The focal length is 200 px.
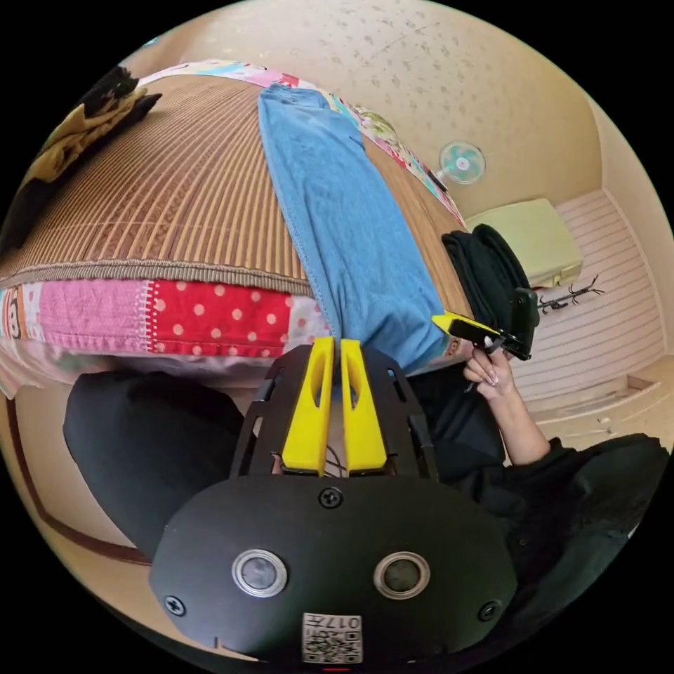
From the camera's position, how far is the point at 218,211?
0.146 metres

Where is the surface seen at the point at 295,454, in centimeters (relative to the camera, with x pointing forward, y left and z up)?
(6.2, 1.5, -3.9)

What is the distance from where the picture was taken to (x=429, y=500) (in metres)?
0.043

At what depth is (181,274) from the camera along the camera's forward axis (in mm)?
119

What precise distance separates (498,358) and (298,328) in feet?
0.974

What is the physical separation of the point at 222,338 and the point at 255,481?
13.7cm

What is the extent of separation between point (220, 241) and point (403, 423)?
0.190m

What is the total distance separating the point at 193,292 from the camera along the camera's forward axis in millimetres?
129

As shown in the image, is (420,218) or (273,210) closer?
(273,210)

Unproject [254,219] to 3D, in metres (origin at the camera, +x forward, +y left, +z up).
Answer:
(0.166, 0.085, 0.124)

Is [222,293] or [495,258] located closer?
[222,293]

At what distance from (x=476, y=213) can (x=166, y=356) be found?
2.663 metres

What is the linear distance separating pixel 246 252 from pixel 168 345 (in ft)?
0.342

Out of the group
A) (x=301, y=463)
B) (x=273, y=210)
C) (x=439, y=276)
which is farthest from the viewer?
(x=439, y=276)

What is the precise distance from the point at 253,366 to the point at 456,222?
1.220 m

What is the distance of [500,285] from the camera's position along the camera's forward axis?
0.433 m

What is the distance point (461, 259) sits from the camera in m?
0.466

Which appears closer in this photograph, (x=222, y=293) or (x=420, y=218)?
(x=222, y=293)

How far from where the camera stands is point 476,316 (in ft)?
1.511

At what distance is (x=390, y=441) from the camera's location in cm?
6.8

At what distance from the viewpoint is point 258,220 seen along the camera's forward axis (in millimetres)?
168

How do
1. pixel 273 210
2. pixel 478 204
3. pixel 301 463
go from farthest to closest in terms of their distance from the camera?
pixel 478 204 → pixel 273 210 → pixel 301 463

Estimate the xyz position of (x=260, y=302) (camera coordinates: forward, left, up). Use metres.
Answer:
(0.164, 0.069, 0.035)
